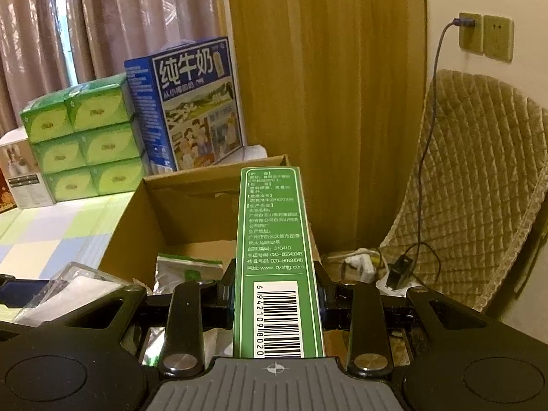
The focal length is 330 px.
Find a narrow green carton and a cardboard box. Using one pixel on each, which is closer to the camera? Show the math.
Narrow green carton: at (277, 306), depth ≈ 9.7 cm
Cardboard box: at (183, 88), depth ≈ 59.9 cm
Compare the depths: 9.7 < 59.9
Answer: narrow green carton
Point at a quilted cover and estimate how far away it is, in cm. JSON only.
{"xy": [496, 151], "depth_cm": 50.1}
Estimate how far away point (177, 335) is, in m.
0.07
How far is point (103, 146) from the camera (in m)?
0.60
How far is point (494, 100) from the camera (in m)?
0.49
